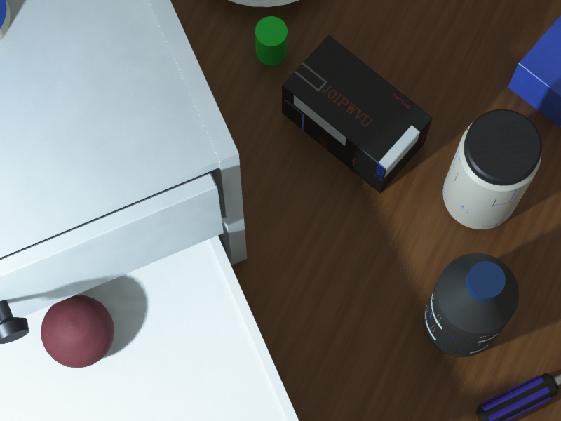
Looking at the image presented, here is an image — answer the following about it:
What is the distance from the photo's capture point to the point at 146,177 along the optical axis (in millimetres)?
1011

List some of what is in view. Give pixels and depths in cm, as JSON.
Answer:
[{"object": "bottle", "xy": [470, 304], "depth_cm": 116.4}, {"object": "cylinder", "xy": [271, 40], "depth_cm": 132.3}]

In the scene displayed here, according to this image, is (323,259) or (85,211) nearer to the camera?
(85,211)

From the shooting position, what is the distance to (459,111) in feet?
4.450

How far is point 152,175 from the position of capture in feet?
3.319

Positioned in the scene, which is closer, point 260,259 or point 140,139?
point 140,139

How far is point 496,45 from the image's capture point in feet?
4.510

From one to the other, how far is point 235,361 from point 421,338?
0.554 ft

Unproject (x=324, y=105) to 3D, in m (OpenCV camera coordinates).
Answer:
(0.039, -0.093, 1.278)

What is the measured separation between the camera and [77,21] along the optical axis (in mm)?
1043

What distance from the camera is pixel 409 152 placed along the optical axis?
1304 mm

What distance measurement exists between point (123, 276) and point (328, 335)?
0.191 m

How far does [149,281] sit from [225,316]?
0.076 meters

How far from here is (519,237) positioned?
1324mm

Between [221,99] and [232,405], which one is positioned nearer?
[232,405]

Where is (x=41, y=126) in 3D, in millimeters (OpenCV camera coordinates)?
(-169, -59, 1021)

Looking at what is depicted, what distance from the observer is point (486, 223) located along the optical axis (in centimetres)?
129.9

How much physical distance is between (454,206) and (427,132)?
0.073 metres
